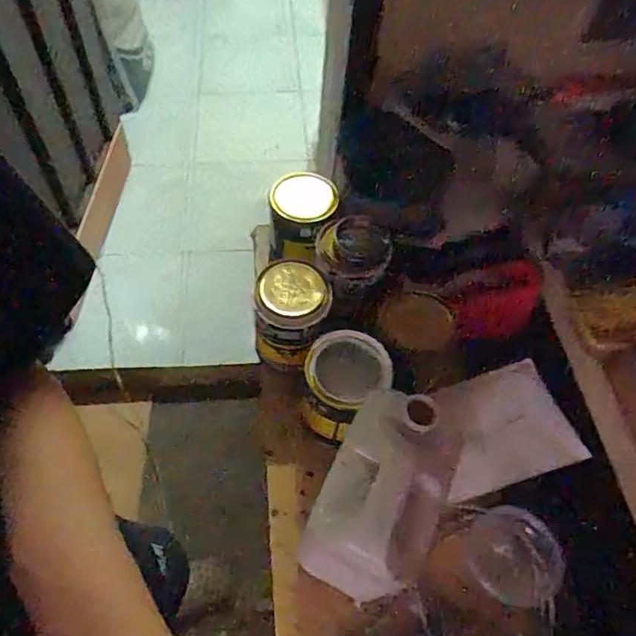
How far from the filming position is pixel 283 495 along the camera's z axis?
702mm

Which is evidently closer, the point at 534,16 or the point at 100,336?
the point at 534,16

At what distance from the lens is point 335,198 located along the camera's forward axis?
30.00 inches

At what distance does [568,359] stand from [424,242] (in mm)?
240

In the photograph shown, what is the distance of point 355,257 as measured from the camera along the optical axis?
779 mm

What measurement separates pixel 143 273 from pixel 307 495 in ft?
3.32

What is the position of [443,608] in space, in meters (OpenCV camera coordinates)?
(0.137, 0.317, 0.594)

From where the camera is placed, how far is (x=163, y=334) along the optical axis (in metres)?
1.60

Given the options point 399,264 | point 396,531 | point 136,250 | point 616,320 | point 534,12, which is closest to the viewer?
point 534,12

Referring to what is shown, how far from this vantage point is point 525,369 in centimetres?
73.7

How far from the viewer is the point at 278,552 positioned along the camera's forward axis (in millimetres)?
641

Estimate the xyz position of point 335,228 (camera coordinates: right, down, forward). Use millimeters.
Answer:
(24, -128, 757)

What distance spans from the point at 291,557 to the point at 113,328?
1130mm

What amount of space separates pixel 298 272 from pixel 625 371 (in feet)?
1.39

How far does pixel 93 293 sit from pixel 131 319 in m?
0.13

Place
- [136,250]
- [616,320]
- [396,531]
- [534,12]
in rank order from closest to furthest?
[534,12]
[396,531]
[616,320]
[136,250]

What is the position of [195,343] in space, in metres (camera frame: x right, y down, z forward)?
(-0.374, 0.078, 1.599)

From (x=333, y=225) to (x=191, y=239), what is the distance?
28.74 inches

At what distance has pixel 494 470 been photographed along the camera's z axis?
671 mm

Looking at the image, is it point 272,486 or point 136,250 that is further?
point 136,250

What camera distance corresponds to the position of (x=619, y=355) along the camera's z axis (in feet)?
2.23

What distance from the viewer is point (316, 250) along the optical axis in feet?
2.62
